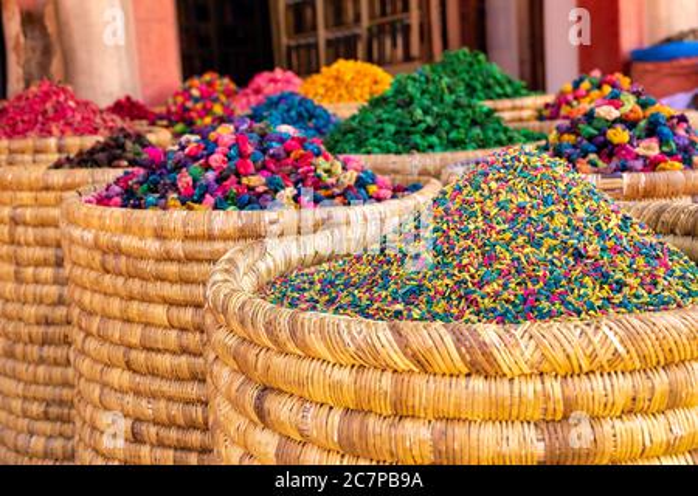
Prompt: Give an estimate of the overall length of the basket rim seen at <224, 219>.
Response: approx. 0.48 meters

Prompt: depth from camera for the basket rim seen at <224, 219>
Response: approx. 1.89 meters

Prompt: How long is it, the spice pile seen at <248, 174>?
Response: approx. 0.45 meters

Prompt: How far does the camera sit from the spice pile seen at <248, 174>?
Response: approx. 2.08 meters

